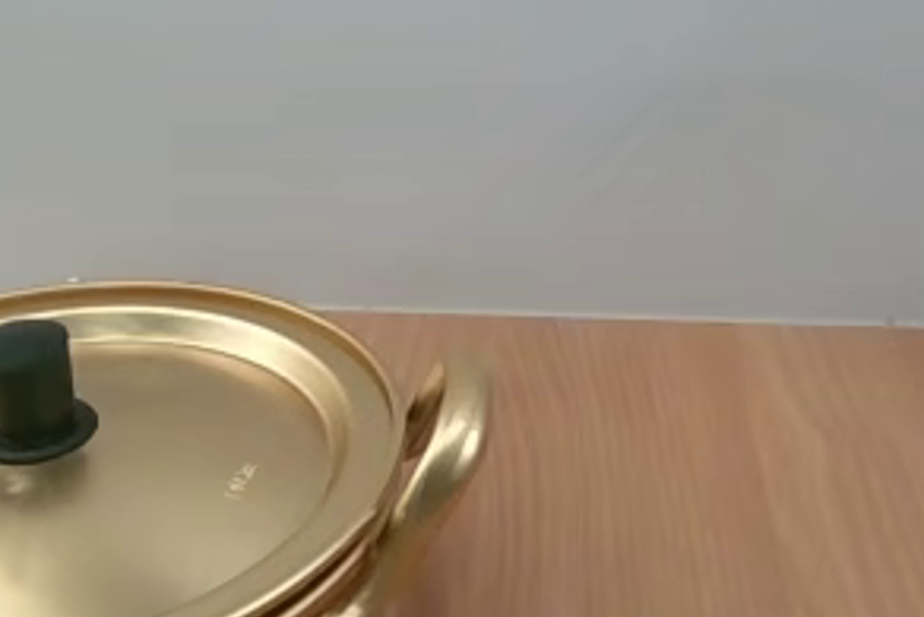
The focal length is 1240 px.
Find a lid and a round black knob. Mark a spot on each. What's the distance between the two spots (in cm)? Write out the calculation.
Lid: at (11, 501), depth ≈ 25.0 cm
Round black knob: at (39, 422), depth ≈ 26.6 cm
Difference across the image ≈ 1.5 cm
Depth difference = 26.6 − 25.0 = 1.6 cm
Distance = √(difference across the image² + depth difference²) = √(1.5² + 1.6²) = 2.2 cm
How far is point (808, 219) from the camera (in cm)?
47.2
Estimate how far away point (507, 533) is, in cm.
37.3
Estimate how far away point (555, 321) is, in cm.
49.3
